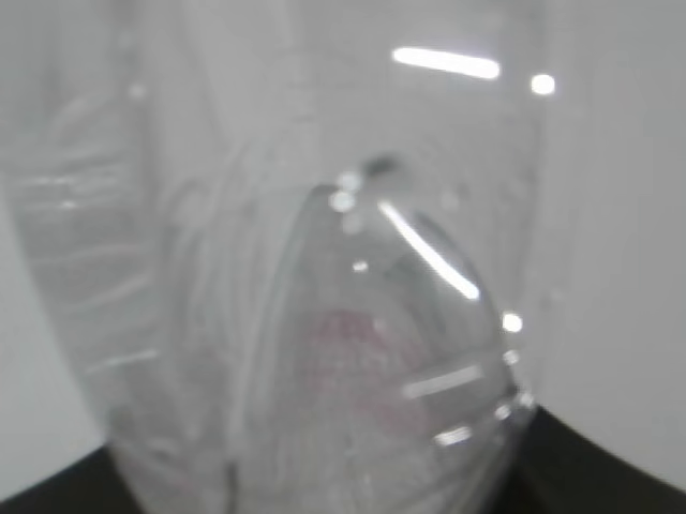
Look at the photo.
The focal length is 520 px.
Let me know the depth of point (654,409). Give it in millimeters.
Around 315 millimeters
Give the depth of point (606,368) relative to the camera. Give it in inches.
Around 12.8 inches
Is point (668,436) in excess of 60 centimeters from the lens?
No
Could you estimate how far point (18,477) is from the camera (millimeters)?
Around 344 millimeters
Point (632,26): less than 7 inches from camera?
No
